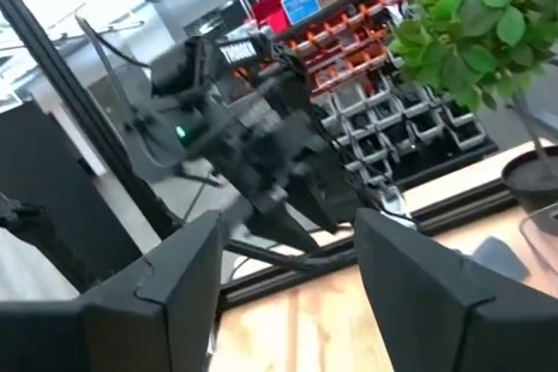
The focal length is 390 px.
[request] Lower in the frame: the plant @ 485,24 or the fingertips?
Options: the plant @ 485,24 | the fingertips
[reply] the fingertips
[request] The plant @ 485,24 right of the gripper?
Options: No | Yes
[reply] Yes
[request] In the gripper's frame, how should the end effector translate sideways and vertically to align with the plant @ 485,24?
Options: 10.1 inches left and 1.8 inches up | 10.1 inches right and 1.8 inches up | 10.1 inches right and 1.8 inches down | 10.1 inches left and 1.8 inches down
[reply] 10.1 inches right and 1.8 inches up
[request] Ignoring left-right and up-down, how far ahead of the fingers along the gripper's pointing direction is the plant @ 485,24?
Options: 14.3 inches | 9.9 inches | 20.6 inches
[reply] 14.3 inches
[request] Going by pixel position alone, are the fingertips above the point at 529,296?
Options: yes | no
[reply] yes
